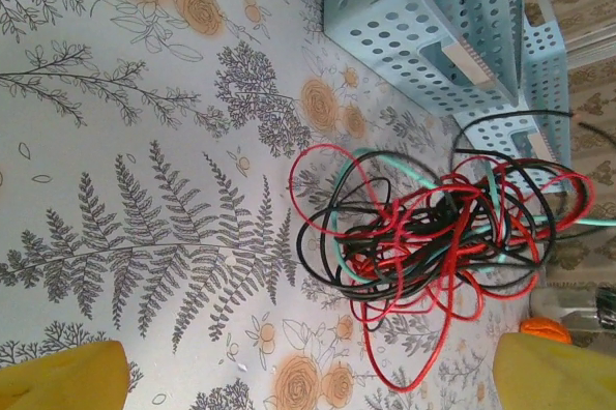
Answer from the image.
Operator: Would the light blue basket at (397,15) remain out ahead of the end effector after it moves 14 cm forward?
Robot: yes
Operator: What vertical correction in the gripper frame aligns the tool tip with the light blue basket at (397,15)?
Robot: 7.2 cm up
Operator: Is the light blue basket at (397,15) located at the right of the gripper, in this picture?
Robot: yes
